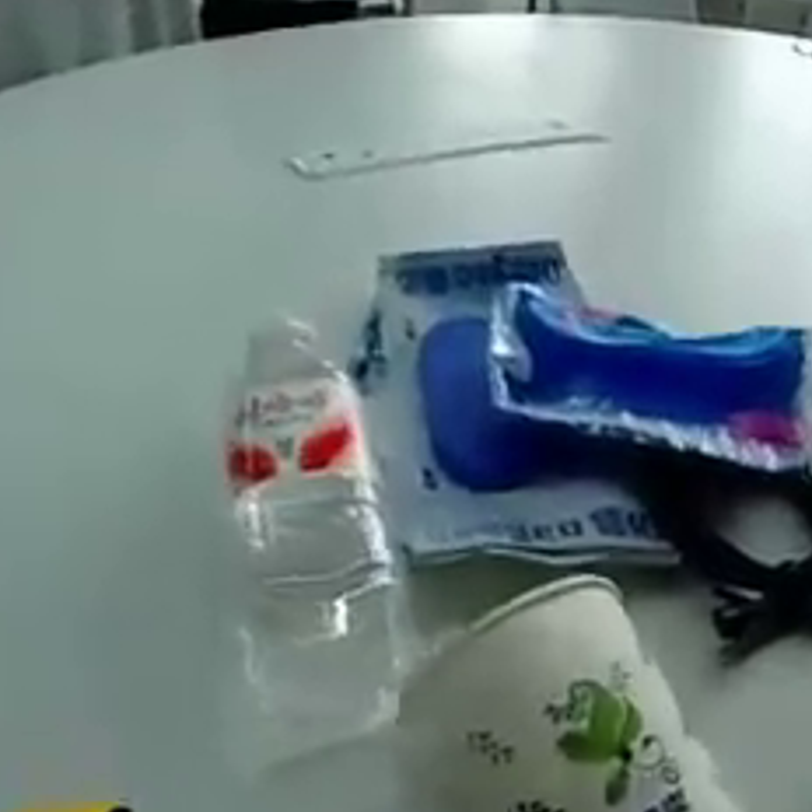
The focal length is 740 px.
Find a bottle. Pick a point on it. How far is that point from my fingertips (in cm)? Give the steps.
Where the fingertips would meet: at (462, 768), depth ≈ 12.4 cm
Bottle: at (327, 614), depth ≈ 25.1 cm
Ahead = object depth − fingertip depth = 25.1 − 12.4 = 12.7 cm
Right of the fingertips ≈ -4.9 cm
Down from the fingertips ≈ -0.5 cm
Distance = √(ahead² + right² + down²) = √(12.7² + (-4.9)² + (-0.5)²) = 13.6 cm
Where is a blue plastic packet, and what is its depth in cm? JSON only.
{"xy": [740, 397], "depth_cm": 28.5}
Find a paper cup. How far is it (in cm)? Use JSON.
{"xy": [537, 719], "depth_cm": 16.9}
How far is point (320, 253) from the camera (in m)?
0.428
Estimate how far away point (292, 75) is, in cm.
72.8
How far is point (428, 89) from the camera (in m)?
0.699
